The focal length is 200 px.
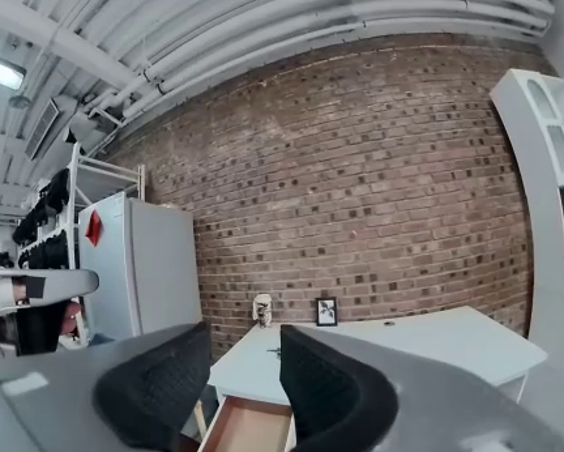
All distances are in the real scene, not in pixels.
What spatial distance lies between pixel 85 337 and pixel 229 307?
90.8 centimetres

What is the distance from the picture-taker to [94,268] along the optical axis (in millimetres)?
709

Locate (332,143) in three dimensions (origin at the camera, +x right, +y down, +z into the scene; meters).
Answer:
(0.295, -0.468, 1.089)

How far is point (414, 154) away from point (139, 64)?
6.961ft

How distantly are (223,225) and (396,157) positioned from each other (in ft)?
3.538

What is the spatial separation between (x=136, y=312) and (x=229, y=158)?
3.432ft

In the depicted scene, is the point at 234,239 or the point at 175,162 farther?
the point at 175,162

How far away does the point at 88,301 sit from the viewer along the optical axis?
28.36 inches

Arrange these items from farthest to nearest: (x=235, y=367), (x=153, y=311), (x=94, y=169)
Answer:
(x=94, y=169), (x=153, y=311), (x=235, y=367)

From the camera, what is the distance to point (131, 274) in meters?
0.680

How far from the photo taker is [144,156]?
144.1 cm

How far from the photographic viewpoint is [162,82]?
1.110 m

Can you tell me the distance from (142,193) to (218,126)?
0.801 m

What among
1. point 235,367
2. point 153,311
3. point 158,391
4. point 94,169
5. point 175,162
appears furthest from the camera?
point 175,162

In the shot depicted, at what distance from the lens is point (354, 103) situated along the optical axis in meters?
1.071

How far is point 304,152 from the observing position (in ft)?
3.679

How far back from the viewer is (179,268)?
100.4cm

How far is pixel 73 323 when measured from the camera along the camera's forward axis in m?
0.121

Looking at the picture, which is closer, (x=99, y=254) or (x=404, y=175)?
(x=99, y=254)

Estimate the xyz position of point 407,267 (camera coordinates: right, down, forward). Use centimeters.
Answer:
(66.0, 20.7, 96.4)

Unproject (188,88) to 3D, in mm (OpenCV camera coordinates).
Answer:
(-648, -1035, 1180)

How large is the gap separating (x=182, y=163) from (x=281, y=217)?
0.873 meters

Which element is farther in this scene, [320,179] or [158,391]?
[320,179]
